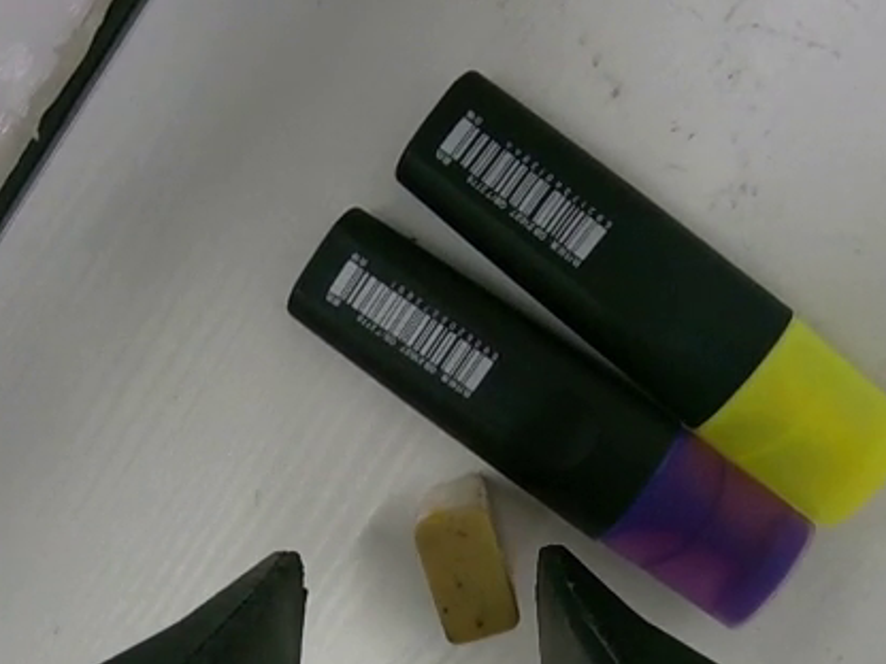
What's the minimum gripper opening that fits around the yellow cap at column 808, row 424? 0.031 metres wide.
To pick up the purple cap at column 703, row 528, how wide is it across? Probably around 0.031 metres.
At what distance from the camera does the purple cap at column 703, row 528 appear? 0.153 metres or so.
